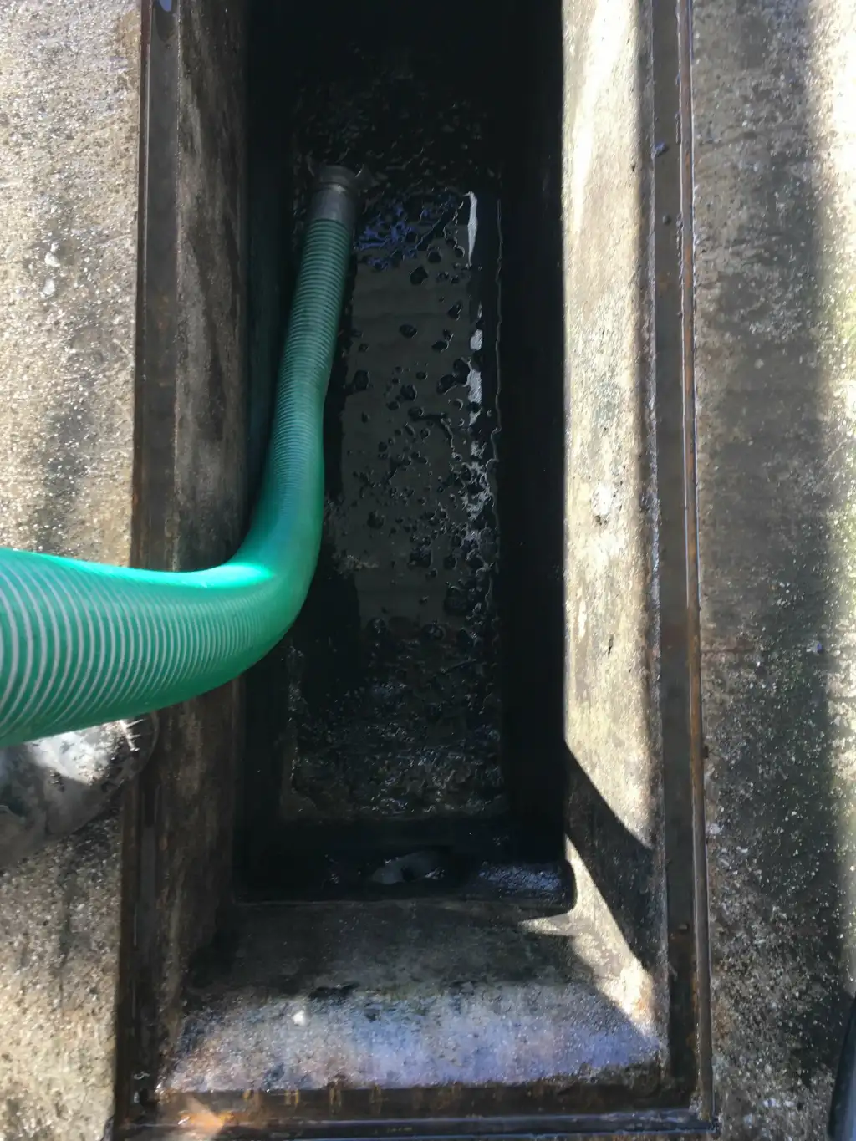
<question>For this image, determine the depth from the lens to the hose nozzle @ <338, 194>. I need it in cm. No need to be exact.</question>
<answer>The camera is 191 centimeters from the hose nozzle @ <338, 194>.</answer>
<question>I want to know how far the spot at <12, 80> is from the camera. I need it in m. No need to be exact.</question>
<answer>I'd estimate 1.42 meters.</answer>
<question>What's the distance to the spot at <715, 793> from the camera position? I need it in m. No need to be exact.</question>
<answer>Somewhere near 1.36 meters.</answer>
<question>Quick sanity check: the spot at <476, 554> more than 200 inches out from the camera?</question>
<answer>no</answer>
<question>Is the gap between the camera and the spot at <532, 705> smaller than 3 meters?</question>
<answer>yes</answer>
